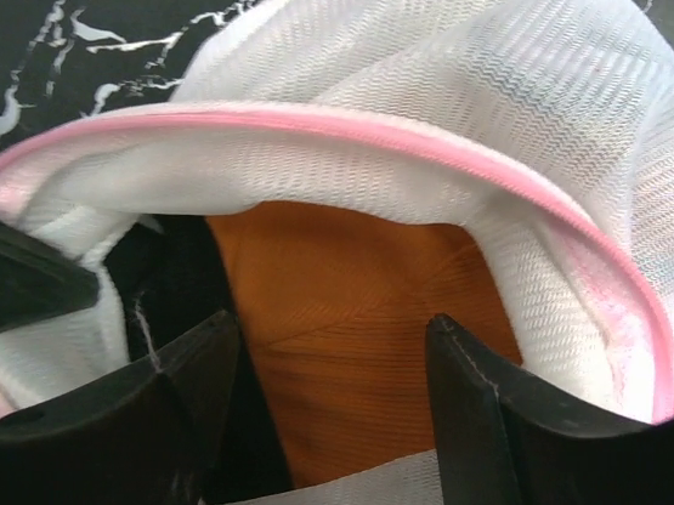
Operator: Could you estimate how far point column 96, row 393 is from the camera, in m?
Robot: Roughly 0.088 metres from the viewpoint.
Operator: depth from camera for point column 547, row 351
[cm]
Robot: Somewhere near 12.9 centimetres.
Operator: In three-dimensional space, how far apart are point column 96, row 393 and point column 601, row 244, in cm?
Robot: Around 11.0 centimetres, point to point.
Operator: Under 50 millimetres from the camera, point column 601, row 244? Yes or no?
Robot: no
